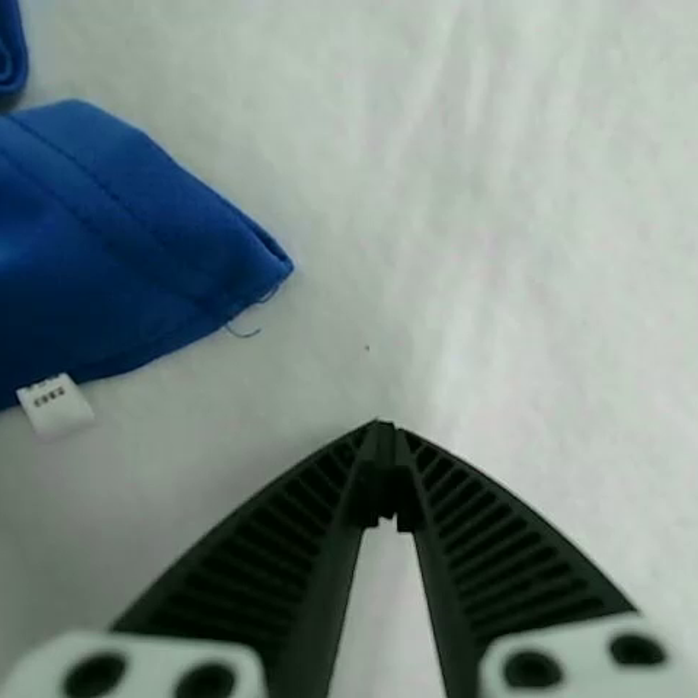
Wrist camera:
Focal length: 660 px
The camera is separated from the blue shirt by 11 cm.
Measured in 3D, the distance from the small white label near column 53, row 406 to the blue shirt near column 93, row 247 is 5 cm.
